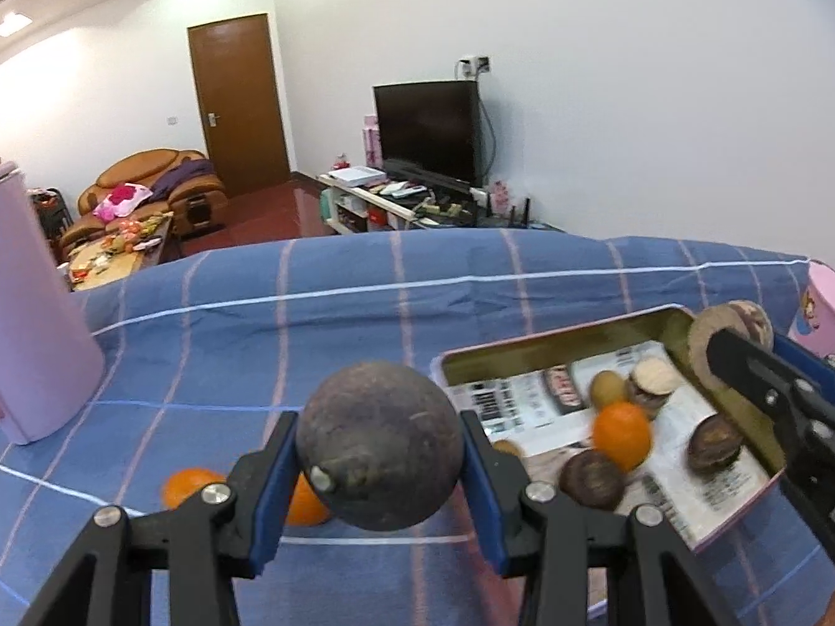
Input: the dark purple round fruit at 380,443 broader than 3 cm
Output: Yes
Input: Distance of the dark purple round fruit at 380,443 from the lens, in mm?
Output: 85
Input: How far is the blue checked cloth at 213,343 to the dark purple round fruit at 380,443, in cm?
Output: 24
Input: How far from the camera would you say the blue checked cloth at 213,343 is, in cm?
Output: 29
